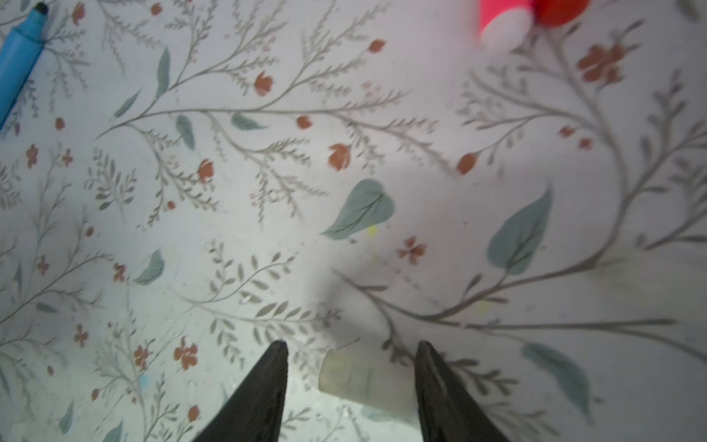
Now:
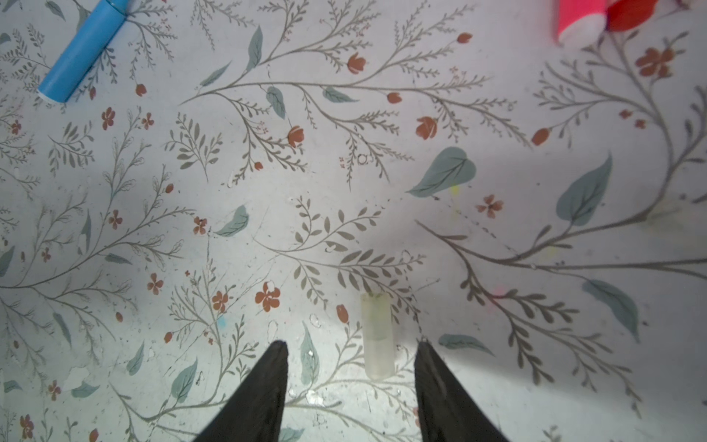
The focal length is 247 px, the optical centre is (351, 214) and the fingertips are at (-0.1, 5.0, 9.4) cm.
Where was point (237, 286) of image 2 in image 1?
[156, 340]
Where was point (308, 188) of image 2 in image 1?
[220, 229]
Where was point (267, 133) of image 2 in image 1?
[178, 168]
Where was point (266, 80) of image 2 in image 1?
[175, 108]
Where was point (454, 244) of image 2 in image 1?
[374, 296]
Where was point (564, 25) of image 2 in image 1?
[485, 24]
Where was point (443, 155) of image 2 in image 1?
[358, 189]
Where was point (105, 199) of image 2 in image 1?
[33, 244]
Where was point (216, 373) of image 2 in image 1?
[140, 436]
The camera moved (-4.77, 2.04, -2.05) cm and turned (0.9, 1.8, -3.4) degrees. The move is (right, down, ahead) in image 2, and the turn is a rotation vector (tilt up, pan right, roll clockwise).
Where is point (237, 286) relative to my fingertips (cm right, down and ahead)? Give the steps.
Same point in image 1: (156, 340)
Lens distortion: small
Corrected for the turn = (156, 340) rotated by (-0.9, -1.8, 3.4) degrees = (134, 336)
Parallax in x = 134 - 237 = -103 px
Pixels from centre = 134 - 351 = -217 px
Depth = (focal length * move right - pixels from centre * move ahead) / parallax = (247 * (-4.77) - (-217) * (-2.05)) / (-103) = (-1178.19 - 444.85) / (-103) = -1623.04 / (-103) = 15.8 cm
Right of the camera: about -7.2 cm
Down from the camera: about 4.3 cm
Offset = (right, down, depth) - fingertips = (-7.2, 4.3, 15.8) - (-0.1, 5.0, 9.4) = (-7.1, -0.7, 6.4) cm
Between the fingers? no
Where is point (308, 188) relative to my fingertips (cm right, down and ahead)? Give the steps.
Same point in image 1: (220, 229)
Lens distortion: small
Corrected for the turn = (220, 229) rotated by (-0.9, -1.8, 3.4) degrees = (209, 225)
Parallax in x = 209 - 308 = -99 px
Pixels from centre = 209 - 351 = -142 px
Depth = (focal length * move right - pixels from centre * move ahead) / parallax = (247 * (-4.77) - (-142) * (-2.05)) / (-99) = (-1178.19 - 291.1) / (-99) = -1469.29 / (-99) = 14.8 cm
Right of the camera = (x - centre x) * depth / focal length = (308 - 351) * 14.8 / 247 = -2.6 cm
Down from the camera = (y - centre y) * depth / focal length = (188 - 214) * 14.8 / 247 = -1.6 cm
Offset = (right, down, depth) - fingertips = (-2.6, -1.6, 14.8) - (-0.1, 5.0, 9.4) = (-2.5, -6.6, 5.4) cm
Between the fingers? no
